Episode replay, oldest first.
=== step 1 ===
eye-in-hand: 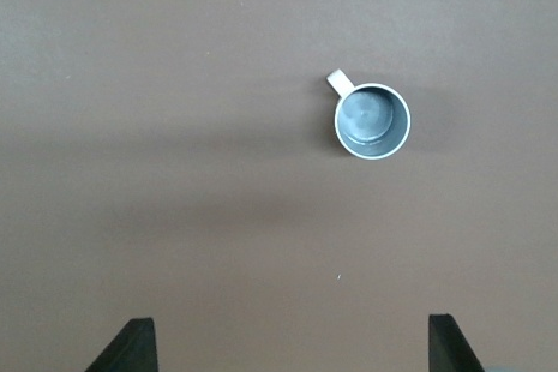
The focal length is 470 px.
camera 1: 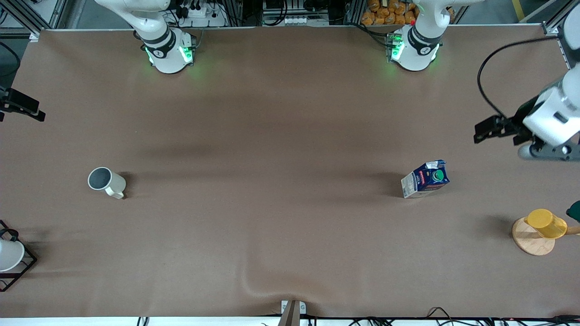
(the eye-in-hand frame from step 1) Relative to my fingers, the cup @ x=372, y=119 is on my right.
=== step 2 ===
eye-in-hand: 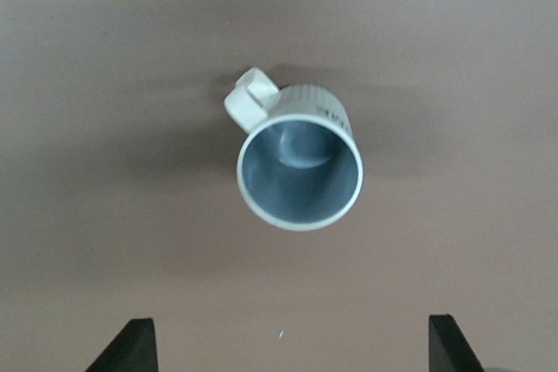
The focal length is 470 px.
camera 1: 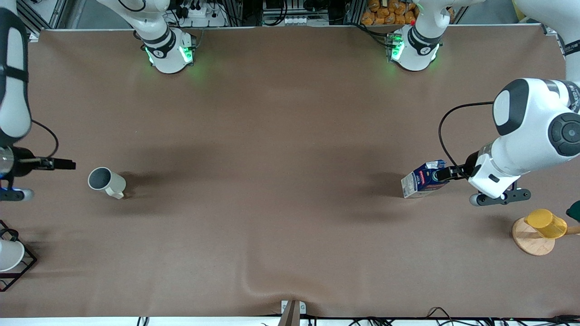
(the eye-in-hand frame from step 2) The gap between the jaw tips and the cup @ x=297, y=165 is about 249 millimeters.
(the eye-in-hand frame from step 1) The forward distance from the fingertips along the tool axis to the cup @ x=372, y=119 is 437 millimeters.
